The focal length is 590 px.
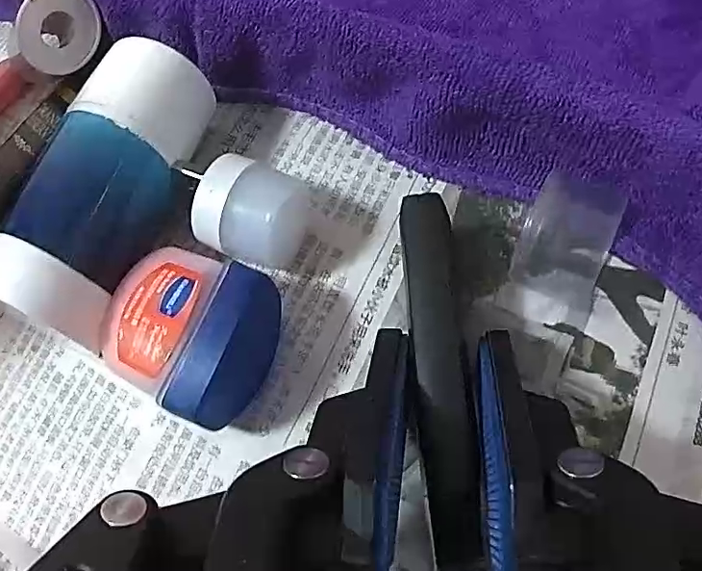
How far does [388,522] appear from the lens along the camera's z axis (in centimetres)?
7.7

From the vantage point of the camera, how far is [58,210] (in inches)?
4.78

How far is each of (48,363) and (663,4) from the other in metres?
0.214

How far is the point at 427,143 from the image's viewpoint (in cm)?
13.8

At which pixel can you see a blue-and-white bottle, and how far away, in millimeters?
(94, 178), 125 millimeters

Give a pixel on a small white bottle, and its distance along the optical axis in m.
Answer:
(253, 207), 0.128 m

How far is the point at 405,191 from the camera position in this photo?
14.8 centimetres

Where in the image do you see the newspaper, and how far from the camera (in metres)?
(671, 457), 0.112 metres

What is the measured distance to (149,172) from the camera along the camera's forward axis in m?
0.132

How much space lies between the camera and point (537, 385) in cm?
12.5

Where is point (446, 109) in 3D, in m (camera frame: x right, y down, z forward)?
(0.021, -0.038, 0.124)

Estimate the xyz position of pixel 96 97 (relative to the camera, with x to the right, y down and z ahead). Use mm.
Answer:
(-64, -43, 131)

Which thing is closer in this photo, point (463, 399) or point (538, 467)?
point (538, 467)

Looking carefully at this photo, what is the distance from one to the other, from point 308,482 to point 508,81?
0.278ft

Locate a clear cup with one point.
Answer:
(570, 241)

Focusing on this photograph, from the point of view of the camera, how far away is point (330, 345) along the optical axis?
0.135m

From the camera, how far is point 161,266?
12.7cm

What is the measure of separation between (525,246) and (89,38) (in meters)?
0.146

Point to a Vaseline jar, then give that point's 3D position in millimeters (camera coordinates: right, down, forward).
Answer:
[195, 332], at (-32, 10, 117)

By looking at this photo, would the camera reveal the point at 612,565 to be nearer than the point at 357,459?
Yes

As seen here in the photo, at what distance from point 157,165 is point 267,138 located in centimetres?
3.8

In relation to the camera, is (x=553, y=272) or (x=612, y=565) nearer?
(x=612, y=565)
